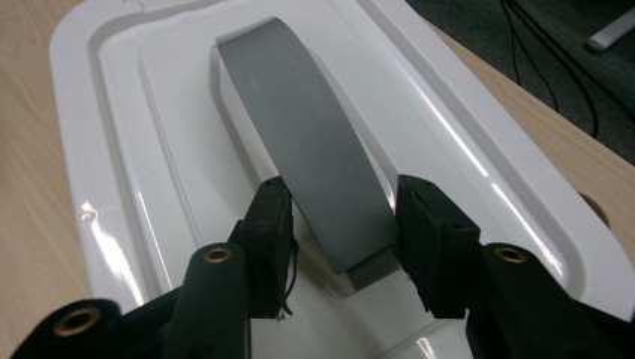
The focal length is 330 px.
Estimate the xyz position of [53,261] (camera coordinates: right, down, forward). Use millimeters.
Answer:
(-193, 60, 236)

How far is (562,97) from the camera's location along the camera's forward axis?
1144 millimetres

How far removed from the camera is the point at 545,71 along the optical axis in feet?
3.92

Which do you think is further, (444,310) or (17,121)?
(17,121)

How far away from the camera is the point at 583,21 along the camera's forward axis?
132.0 cm

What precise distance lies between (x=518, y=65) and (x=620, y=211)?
115.5 centimetres

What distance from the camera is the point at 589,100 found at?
114.1cm

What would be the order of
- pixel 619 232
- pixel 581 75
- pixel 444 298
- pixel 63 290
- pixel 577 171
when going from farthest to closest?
pixel 581 75 → pixel 577 171 → pixel 619 232 → pixel 63 290 → pixel 444 298

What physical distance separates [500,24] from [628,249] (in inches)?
52.71

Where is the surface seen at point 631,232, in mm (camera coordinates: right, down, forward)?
(254, 43, 261)

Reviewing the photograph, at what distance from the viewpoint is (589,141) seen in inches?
11.84

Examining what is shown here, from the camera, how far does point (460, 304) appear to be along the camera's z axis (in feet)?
0.25

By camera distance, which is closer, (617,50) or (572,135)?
(572,135)

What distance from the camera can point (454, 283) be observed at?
0.244 ft

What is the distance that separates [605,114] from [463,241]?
1444 mm

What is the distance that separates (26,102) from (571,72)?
1542 mm

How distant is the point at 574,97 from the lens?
1.15 meters
